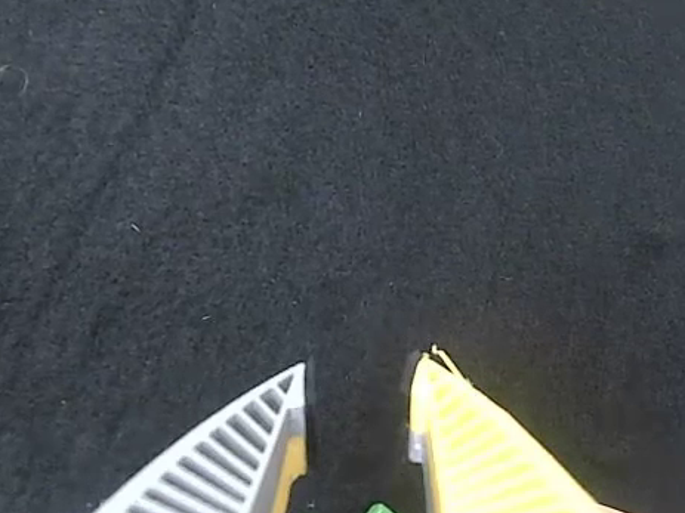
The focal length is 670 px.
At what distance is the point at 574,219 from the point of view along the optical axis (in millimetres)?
211

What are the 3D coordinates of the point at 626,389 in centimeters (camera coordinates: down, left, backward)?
(3.8, -8.2, -19.3)

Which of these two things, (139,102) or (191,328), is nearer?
(191,328)

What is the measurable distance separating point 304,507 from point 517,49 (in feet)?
0.537

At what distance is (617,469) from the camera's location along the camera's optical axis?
0.601ft

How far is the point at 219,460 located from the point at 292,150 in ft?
0.379

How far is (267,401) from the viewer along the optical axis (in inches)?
4.76

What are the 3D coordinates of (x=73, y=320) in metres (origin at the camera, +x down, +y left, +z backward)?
(0.016, 0.067, -0.168)

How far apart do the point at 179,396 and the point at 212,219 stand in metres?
0.049

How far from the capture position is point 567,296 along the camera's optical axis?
0.200 m

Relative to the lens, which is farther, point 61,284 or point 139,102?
point 139,102

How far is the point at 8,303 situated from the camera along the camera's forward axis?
16.7 cm

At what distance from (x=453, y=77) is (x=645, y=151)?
0.070 meters

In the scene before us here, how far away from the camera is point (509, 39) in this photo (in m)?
0.233

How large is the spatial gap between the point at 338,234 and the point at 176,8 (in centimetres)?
8.7

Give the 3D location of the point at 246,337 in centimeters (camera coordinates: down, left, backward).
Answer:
(2.1, 2.5, -17.6)

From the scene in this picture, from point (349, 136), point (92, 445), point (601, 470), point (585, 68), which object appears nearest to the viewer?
point (92, 445)

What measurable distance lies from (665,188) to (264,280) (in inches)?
5.39

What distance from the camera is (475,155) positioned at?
21.2 cm

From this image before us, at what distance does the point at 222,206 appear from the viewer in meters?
0.188

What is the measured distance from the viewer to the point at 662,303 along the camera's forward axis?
20.6cm

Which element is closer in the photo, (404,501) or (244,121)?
(404,501)

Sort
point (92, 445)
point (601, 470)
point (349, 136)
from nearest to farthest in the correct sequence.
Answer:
point (92, 445) → point (601, 470) → point (349, 136)
